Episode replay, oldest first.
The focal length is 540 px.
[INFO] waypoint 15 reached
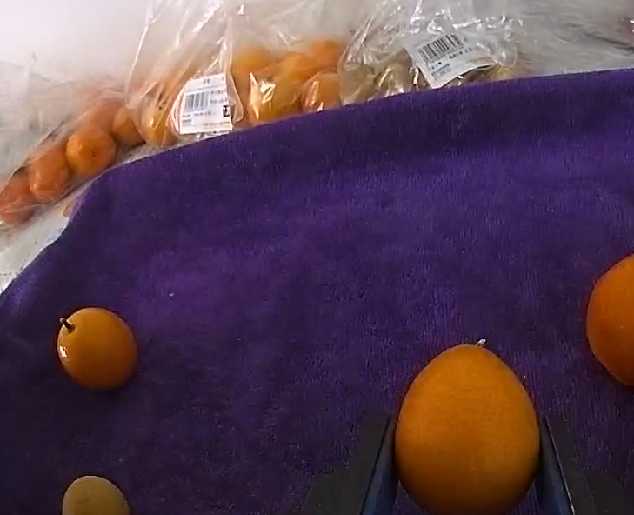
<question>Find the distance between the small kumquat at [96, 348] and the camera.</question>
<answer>~19.0 cm</answer>
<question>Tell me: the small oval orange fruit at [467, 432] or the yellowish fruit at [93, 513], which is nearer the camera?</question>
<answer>The small oval orange fruit</answer>
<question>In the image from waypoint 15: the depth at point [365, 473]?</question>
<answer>~9.3 cm</answer>
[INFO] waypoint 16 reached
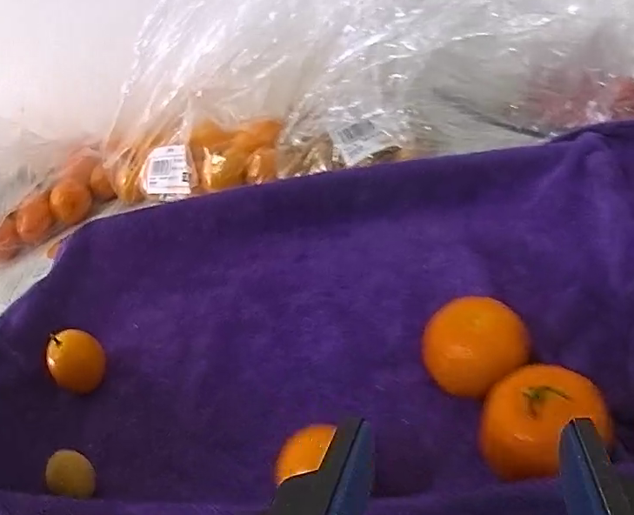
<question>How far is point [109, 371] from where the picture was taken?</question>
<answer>~26.9 cm</answer>
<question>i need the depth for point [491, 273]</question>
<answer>~24.2 cm</answer>
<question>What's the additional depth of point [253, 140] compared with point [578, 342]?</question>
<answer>~19.1 cm</answer>
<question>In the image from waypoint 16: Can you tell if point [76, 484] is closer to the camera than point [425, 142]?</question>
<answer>Yes</answer>
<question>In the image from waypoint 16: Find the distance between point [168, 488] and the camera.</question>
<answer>~20.1 cm</answer>
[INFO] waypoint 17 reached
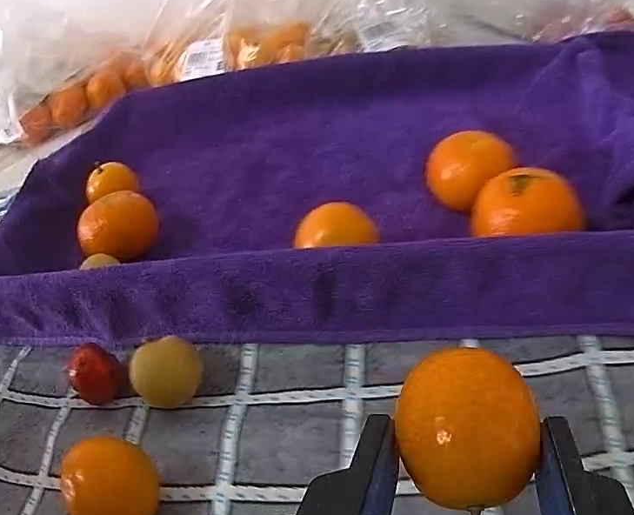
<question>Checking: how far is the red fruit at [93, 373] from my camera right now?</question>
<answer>~19.5 cm</answer>
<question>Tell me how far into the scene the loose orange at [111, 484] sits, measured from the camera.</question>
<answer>~14.5 cm</answer>
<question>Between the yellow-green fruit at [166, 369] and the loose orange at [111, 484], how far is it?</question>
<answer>~5.0 cm</answer>
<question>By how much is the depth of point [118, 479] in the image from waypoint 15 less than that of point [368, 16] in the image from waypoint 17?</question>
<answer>19.0 cm</answer>
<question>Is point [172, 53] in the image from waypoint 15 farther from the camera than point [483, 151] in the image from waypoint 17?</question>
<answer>Yes</answer>
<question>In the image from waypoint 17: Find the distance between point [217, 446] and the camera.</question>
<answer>~17.5 cm</answer>
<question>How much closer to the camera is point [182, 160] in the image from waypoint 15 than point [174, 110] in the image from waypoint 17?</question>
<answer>9.7 cm</answer>
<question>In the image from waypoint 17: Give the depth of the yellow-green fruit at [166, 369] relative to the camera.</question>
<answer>~18.5 cm</answer>
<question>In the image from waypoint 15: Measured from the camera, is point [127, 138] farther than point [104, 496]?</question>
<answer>Yes</answer>
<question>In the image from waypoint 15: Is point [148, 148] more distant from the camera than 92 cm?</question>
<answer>No</answer>
